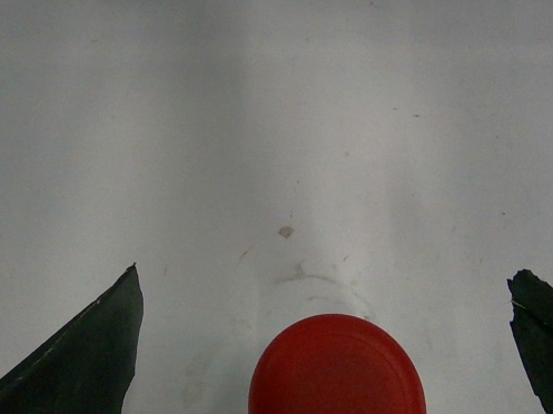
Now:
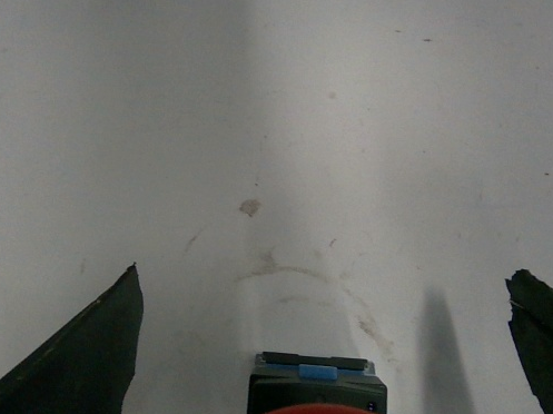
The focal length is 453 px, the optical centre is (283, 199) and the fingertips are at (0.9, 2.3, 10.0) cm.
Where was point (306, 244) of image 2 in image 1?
[326, 259]
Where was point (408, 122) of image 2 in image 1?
[402, 174]
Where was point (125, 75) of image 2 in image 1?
[196, 136]
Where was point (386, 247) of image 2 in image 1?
[384, 263]
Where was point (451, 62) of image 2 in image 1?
[433, 132]
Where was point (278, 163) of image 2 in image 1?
[307, 200]
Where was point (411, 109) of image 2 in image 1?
[404, 165]
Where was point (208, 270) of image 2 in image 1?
[255, 276]
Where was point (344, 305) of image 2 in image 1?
[353, 303]
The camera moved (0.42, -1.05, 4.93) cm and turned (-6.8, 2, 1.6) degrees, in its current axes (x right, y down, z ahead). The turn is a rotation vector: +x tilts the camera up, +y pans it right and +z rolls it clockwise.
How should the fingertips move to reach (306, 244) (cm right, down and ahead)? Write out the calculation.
In image 1: (326, 259)
Lens distortion: small
Without the rotation = (326, 259) rotated by (6.8, -2, -1.6) degrees = (311, 204)
Parallax in y = 204 - 244 = -40 px
Pixels from centre = 204 - 199 = 5 px
Depth = (focal length * move down - pixels from centre * move ahead) / parallax = (453 * (-1.05) - 5 * 4.93) / (-40) = (-475.65 - 24.65) / (-40) = -500.3 / (-40) = 12.5 cm
Right of the camera = (x - centre x) * depth / focal length = (306 - 283) * 12.5 / 453 = 0.6 cm
Down from the camera = (y - centre y) * depth / focal length = (244 - 199) * 12.5 / 453 = 1.2 cm
From the fingertips = (right, down, depth) - fingertips = (0.6, 1.2, 12.5) - (0.9, 2.3, 10.0) = (-0.3, -1.1, 2.5) cm
Between the fingers? no
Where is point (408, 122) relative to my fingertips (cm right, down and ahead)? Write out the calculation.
In image 1: (402, 174)
Lens distortion: small
Without the rotation = (402, 174) rotated by (6.8, -2, -1.6) degrees = (385, 117)
Parallax in x = 385 - 408 = -23 px
Pixels from centre = 385 - 283 = 102 px
Depth = (focal length * move right - pixels from centre * move ahead) / parallax = (453 * 0.42 - 102 * 4.93) / (-23) = (190.26 - 502.86) / (-23) = -312.6 / (-23) = 13.6 cm
Right of the camera = (x - centre x) * depth / focal length = (408 - 283) * 13.6 / 453 = 3.8 cm
Down from the camera = (y - centre y) * depth / focal length = (122 - 199) * 13.6 / 453 = -2.3 cm
From the fingertips = (right, down, depth) - fingertips = (3.8, -2.3, 13.6) - (0.9, 2.3, 10.0) = (2.9, -4.6, 3.6) cm
Between the fingers? no
